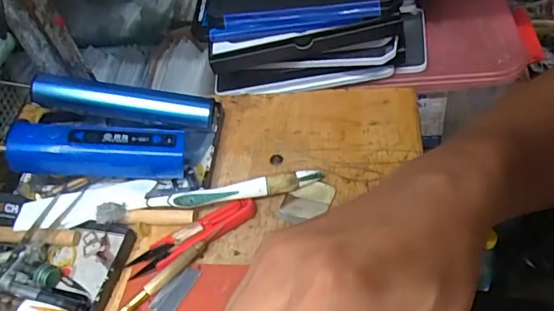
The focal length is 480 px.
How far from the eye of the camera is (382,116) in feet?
1.346

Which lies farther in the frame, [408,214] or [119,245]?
[119,245]

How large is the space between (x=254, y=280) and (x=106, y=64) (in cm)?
57.0

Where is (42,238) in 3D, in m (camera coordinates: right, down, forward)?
(-0.174, 0.061, 0.357)

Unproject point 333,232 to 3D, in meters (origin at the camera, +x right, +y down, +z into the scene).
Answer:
(0.022, 0.030, 0.188)

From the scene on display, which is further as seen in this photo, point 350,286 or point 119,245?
point 119,245

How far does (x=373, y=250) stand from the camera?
177 millimetres

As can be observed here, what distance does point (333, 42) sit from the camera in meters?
0.431

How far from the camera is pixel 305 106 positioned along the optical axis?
0.430 metres

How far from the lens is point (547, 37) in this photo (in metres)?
0.607

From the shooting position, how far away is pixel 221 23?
1.409 ft

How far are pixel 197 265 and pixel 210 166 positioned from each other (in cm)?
8.4

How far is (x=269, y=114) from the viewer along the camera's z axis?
0.435 metres

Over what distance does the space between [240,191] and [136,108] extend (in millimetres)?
126

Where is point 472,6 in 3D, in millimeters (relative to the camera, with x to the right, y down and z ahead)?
(216, -165, 531)

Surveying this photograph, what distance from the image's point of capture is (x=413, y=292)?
17.4 centimetres

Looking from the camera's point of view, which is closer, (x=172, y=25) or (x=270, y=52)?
(x=270, y=52)

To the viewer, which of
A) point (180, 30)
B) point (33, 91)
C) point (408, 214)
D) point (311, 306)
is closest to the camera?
point (311, 306)

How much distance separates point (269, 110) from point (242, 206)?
0.360 ft

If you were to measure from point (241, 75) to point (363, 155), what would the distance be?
6.01 inches

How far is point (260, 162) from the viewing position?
39.8 centimetres

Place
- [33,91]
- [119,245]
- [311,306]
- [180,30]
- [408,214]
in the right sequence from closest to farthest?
1. [311,306]
2. [408,214]
3. [119,245]
4. [33,91]
5. [180,30]

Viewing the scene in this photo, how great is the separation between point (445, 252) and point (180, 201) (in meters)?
0.219
